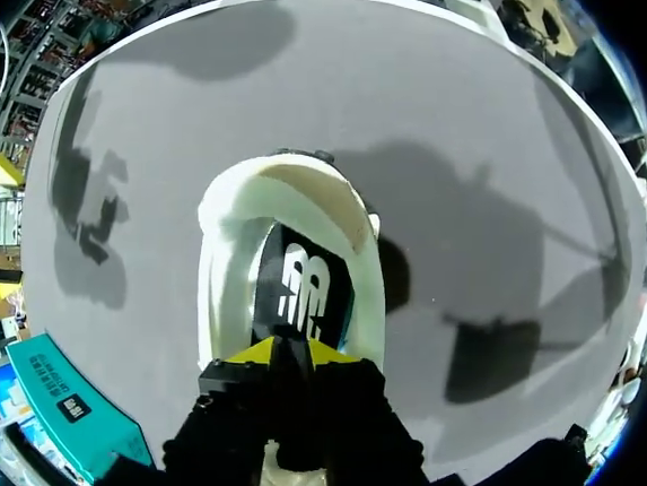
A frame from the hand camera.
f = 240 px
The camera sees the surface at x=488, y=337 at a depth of 0.163 m.
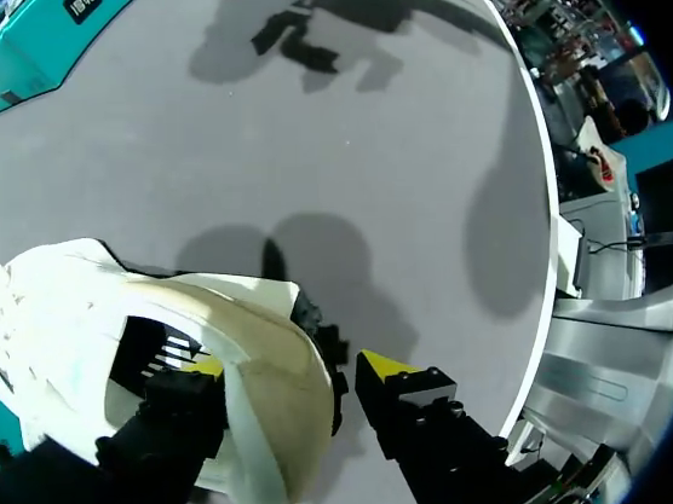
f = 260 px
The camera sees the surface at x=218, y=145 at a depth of 0.156 m.
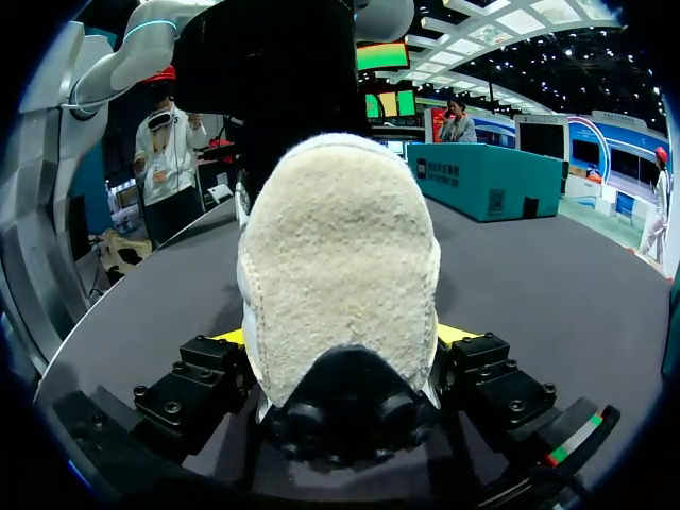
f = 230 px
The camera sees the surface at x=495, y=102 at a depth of 5.350 m.
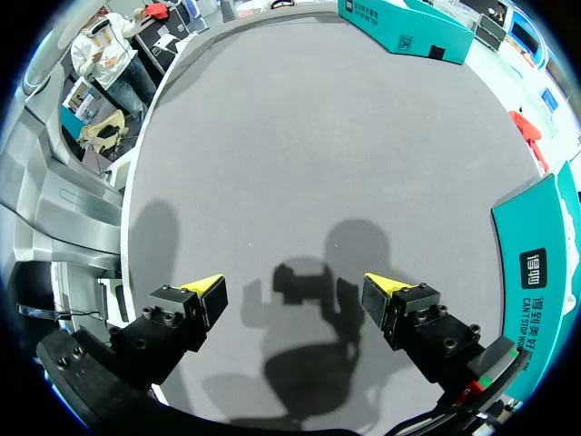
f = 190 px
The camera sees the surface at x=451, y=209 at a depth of 0.192 m.
